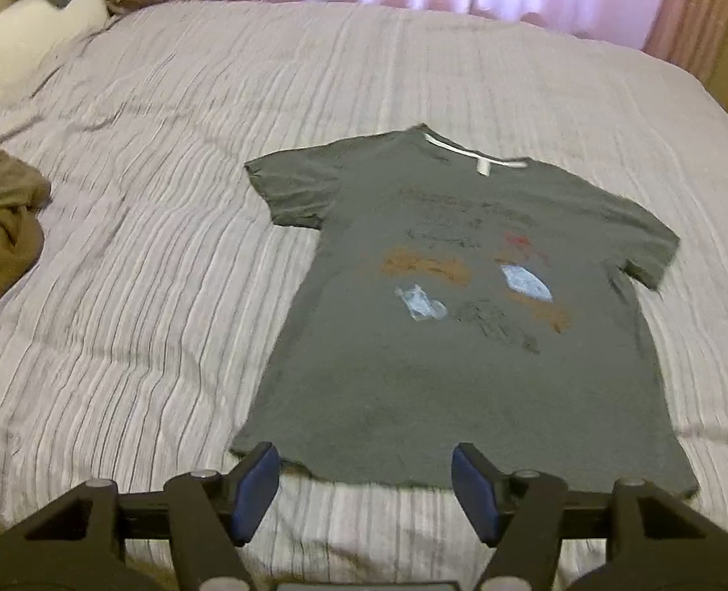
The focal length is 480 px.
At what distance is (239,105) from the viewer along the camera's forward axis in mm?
804

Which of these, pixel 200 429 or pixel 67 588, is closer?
pixel 67 588

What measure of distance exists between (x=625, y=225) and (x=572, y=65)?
2.016ft

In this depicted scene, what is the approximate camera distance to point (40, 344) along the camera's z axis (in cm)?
46.4

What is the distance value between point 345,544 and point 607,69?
4.094ft

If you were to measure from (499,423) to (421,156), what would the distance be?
17.63 inches

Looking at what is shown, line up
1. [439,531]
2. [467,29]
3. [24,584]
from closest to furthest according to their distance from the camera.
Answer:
[24,584] < [439,531] < [467,29]

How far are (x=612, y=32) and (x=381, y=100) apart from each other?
53.85 inches

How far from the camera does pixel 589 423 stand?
0.441 meters

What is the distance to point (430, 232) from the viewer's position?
61.7 centimetres

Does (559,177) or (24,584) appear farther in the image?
(559,177)

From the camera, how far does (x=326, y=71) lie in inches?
35.45

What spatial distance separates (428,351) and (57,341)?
1.369 ft

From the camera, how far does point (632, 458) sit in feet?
1.345

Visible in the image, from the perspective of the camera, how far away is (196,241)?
576 millimetres

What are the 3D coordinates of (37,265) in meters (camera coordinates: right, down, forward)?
(-0.428, -0.049, 0.526)

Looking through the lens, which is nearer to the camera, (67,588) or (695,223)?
(67,588)

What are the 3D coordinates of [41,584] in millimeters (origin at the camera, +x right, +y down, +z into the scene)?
(-48, 41, 49)

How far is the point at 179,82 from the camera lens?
2.766ft

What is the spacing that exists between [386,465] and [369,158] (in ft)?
1.550

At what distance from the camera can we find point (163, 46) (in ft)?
3.142

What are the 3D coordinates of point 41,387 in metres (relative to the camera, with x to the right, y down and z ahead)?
(-0.349, 0.092, 0.429)

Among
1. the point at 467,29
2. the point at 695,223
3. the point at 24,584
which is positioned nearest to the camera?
the point at 24,584
